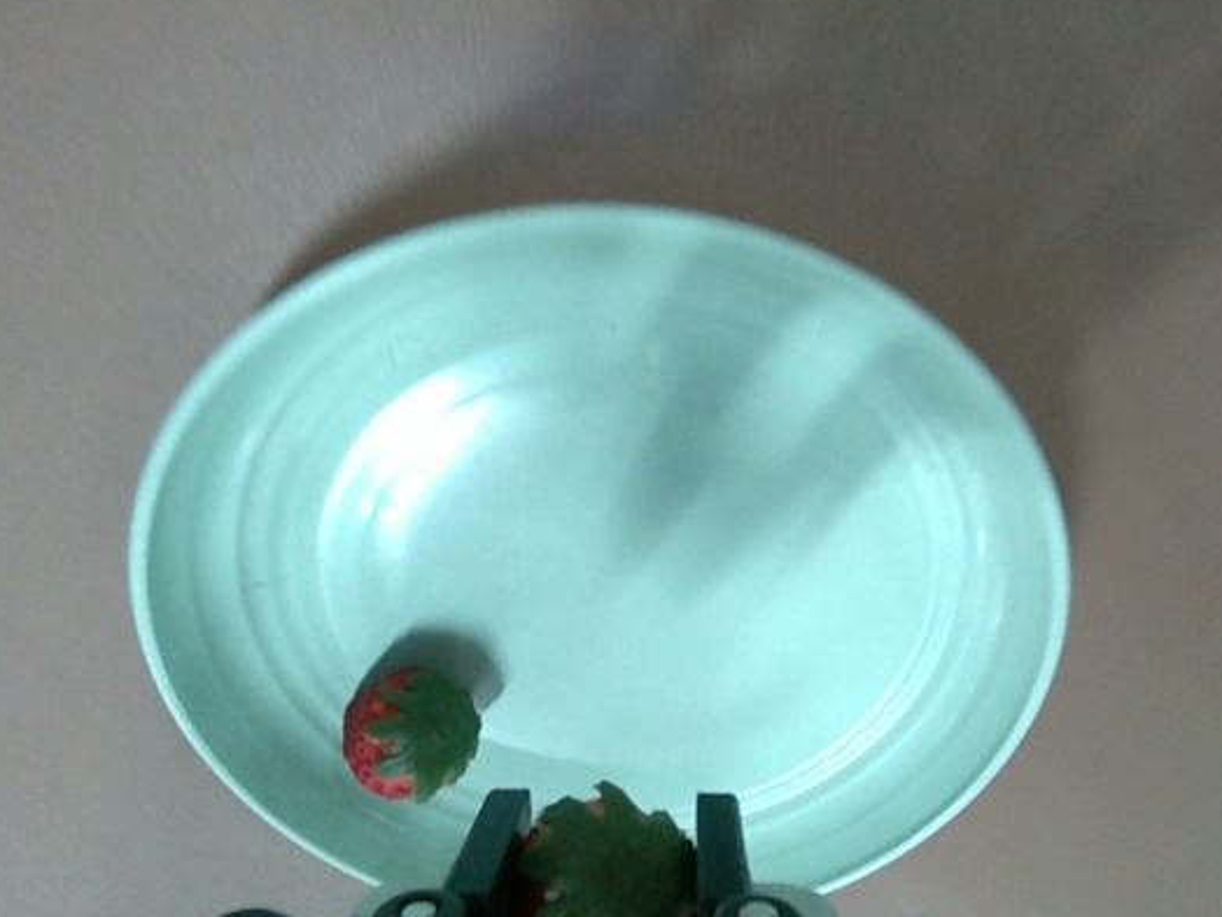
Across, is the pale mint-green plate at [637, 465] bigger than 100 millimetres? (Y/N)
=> Y
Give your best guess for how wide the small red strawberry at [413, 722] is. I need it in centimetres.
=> roughly 3.1 centimetres
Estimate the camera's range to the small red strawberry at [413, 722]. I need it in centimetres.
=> roughly 20.9 centimetres
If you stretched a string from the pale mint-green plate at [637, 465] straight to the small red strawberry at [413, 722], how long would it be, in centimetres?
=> roughly 7.9 centimetres
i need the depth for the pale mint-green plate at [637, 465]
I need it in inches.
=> roughly 7.8 inches
